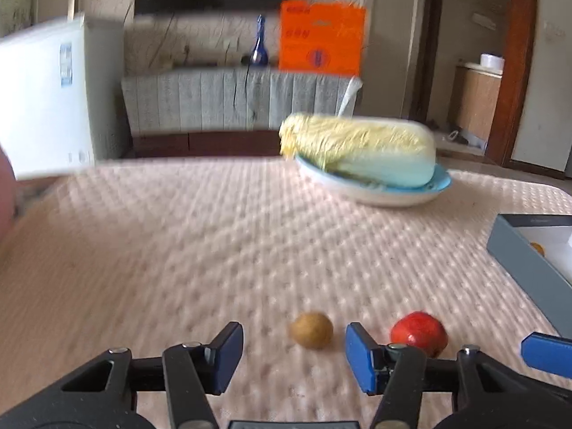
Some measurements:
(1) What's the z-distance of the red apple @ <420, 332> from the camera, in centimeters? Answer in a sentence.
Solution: The red apple @ <420, 332> sits 17.9 centimeters from the camera.
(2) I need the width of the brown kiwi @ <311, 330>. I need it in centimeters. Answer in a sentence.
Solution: Width-wise, the brown kiwi @ <311, 330> comes in at 2.7 centimeters.
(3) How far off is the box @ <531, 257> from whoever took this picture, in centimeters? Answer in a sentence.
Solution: The camera sees the box @ <531, 257> at a depth of 24.3 centimeters.
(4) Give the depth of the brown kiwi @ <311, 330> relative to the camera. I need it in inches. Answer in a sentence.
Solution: The brown kiwi @ <311, 330> has a depth from the camera of 7.6 inches.
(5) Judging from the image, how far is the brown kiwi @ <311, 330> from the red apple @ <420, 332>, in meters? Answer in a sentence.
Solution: As the crow flies, the brown kiwi @ <311, 330> to the red apple @ <420, 332> is 0.064 meters.
